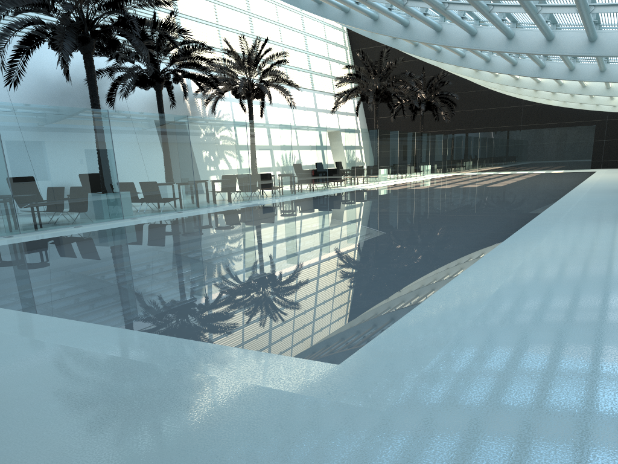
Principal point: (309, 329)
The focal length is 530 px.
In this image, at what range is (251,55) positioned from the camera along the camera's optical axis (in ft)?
77.4

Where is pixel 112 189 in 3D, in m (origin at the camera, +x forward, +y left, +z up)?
(13.27, 4.95, 3.54)

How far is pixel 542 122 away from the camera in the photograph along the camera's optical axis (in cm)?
3518

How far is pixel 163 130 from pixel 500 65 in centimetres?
1252

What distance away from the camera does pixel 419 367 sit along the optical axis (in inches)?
130

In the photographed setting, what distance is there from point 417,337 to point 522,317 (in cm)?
94

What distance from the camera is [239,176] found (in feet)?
57.6

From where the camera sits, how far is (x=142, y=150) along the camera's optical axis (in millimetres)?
13952

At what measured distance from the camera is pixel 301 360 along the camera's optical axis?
3.57 metres

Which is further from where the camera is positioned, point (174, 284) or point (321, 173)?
point (321, 173)

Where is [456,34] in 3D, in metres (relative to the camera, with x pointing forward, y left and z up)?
(14.04, -3.94, 7.89)

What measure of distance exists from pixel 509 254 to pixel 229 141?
40.6 feet

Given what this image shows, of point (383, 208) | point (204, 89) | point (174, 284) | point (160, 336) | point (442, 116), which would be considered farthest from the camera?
point (442, 116)

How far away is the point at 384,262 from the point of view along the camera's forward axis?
682cm

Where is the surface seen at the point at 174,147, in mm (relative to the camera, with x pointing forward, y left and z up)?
(14910, 3822, 5160)

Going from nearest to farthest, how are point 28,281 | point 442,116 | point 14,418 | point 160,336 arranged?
point 14,418 → point 160,336 → point 28,281 → point 442,116

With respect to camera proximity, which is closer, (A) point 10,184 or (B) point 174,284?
(B) point 174,284

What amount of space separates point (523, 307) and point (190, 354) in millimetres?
2760

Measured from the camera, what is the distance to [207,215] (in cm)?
1436

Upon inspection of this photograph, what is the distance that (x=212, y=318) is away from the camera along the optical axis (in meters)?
4.66

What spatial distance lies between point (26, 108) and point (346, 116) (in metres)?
30.5

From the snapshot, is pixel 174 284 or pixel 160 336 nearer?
pixel 160 336

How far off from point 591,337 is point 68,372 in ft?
11.6
